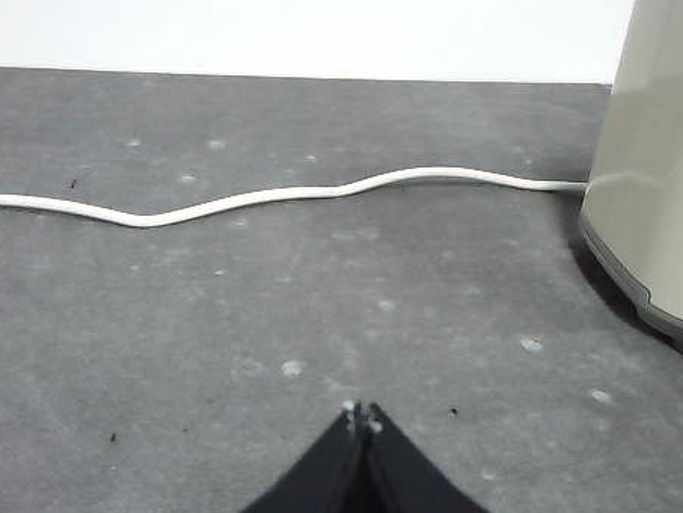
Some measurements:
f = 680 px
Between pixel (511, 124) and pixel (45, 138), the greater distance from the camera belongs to pixel (511, 124).
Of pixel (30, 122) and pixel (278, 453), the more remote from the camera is pixel (30, 122).
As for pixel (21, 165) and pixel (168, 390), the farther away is pixel (21, 165).
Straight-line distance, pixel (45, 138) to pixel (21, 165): 2.1 inches.
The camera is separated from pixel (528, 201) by 19.7 inches.
